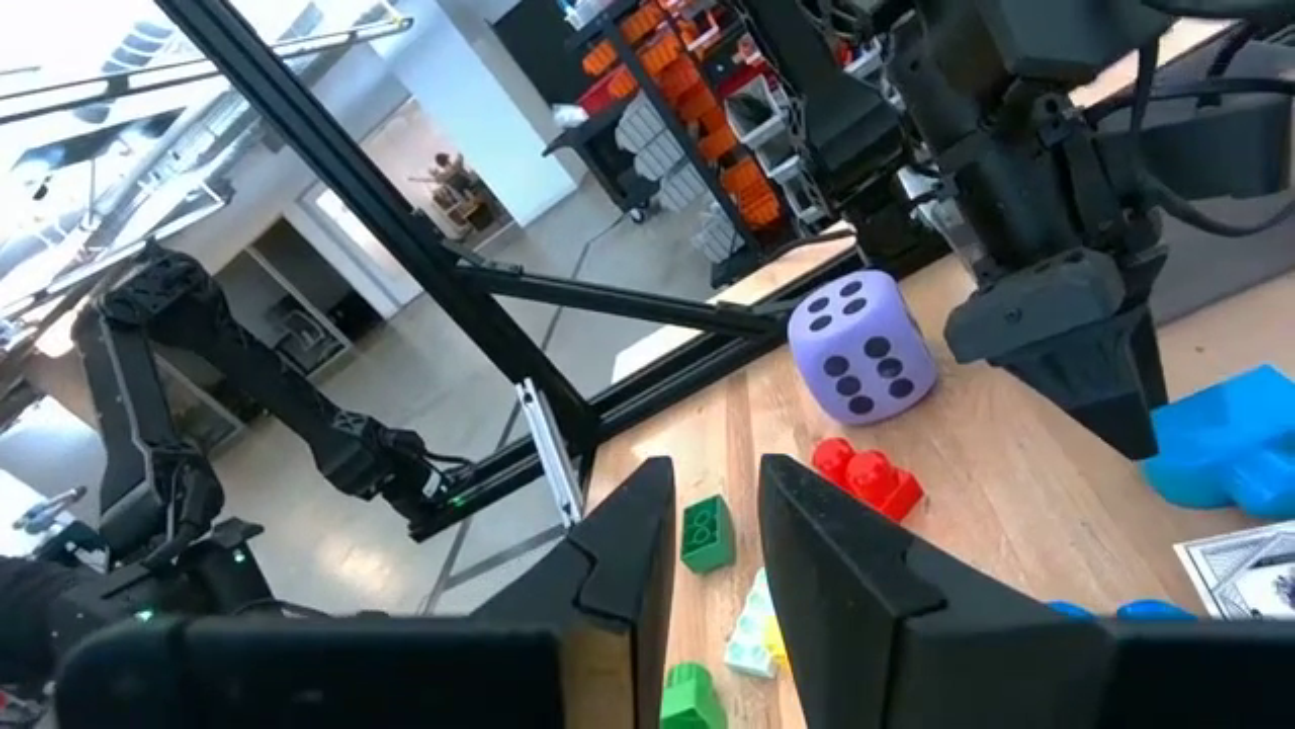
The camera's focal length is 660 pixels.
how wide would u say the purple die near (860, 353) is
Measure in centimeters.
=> To fit around the purple die near (860, 353), the fingers should spread 7.8 centimeters.
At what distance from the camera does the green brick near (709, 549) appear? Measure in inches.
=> Seen from the camera, the green brick near (709, 549) lies at a depth of 17.3 inches.
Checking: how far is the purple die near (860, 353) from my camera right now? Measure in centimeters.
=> In camera coordinates, the purple die near (860, 353) has a depth of 42.8 centimeters.
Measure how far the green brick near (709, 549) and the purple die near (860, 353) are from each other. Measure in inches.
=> The purple die near (860, 353) lies at a distance from the green brick near (709, 549) of about 6.5 inches.
